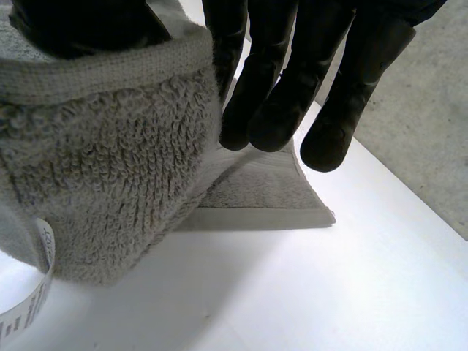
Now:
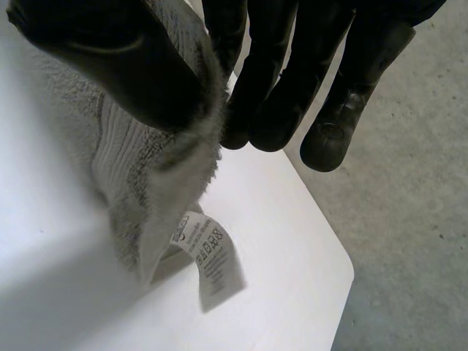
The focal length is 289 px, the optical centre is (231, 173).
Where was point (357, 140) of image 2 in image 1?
out of view
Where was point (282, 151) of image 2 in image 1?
[374, 156]
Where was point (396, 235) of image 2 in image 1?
out of view
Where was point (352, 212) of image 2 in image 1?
out of view
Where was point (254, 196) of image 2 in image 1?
[374, 218]
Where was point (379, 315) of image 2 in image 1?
out of view
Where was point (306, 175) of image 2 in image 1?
[413, 181]
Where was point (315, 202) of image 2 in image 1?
[436, 213]
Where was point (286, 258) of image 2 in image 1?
[450, 303]
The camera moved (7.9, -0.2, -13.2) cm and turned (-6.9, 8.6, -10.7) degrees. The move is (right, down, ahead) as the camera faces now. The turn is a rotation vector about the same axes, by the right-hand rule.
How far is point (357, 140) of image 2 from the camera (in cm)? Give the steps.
In image 1: out of view, so can't triangulate
Depth: about 67.7 cm
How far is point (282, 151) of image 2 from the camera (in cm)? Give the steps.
In image 1: (374, 156)
Lens distortion: small
With the camera's turn undone = (374, 156) rotated by (6.9, -8.6, 10.7) degrees = (328, 145)
Disparity in x = 328 - 282 = 46 px
Pixels from centre = 328 - 231 = 97 px
Depth = (focal length * move right - pixels from centre * move ahead) / disparity = (289 * 7.9 - 97 * (-13.2)) / 46 = (2283.1 - (-1280.4)) / 46 = 3563.5 / 46 = 77.5 cm
